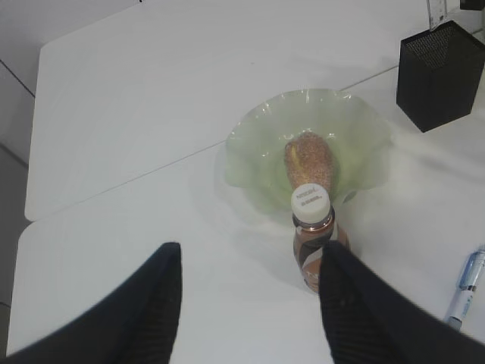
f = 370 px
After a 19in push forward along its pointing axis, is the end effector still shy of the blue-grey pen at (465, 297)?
no
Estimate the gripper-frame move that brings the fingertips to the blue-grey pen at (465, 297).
8.6in to the right; 7.1in down; 8.0in forward
